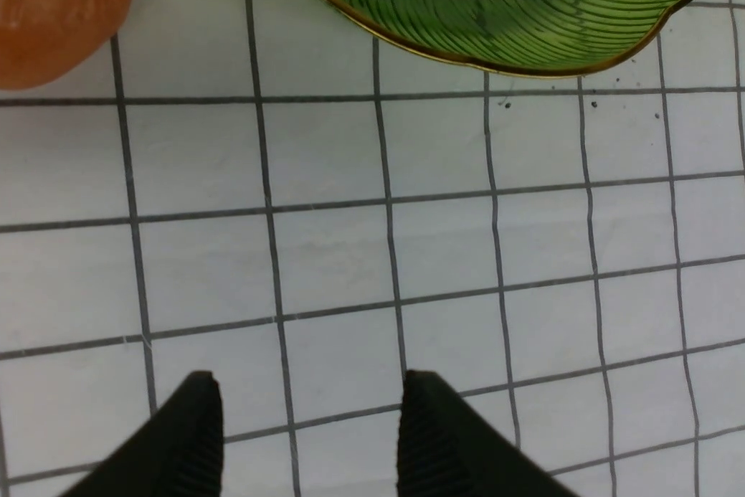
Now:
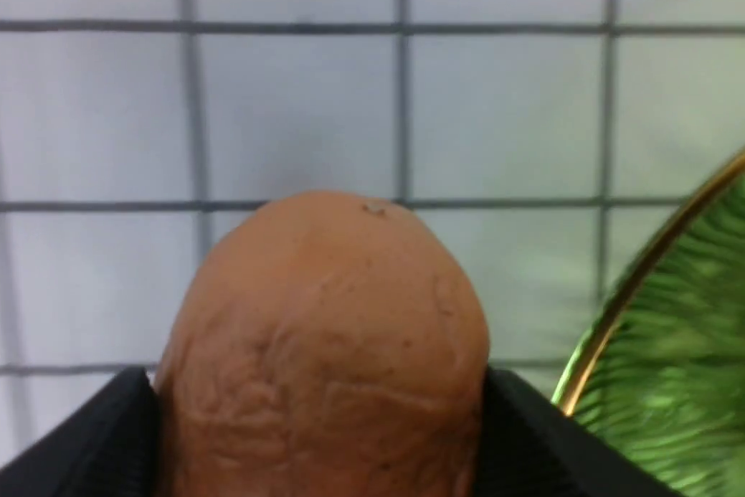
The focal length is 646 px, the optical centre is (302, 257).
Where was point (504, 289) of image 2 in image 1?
out of view
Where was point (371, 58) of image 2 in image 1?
out of view
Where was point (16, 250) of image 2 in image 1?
out of view
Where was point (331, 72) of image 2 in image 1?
out of view
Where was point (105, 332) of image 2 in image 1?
out of view
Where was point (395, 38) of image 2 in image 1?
out of view
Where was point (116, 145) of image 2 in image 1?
out of view
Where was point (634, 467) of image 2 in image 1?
on the gripper
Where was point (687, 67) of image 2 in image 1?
out of view
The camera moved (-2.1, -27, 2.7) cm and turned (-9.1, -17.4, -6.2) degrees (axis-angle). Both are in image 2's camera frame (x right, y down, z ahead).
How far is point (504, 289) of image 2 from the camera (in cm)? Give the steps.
Match in image 1: out of view, so can't triangulate
Depth ≈ 16.6 cm
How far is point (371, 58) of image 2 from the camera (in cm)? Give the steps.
Match in image 1: out of view, so can't triangulate
Depth ≈ 15.5 cm
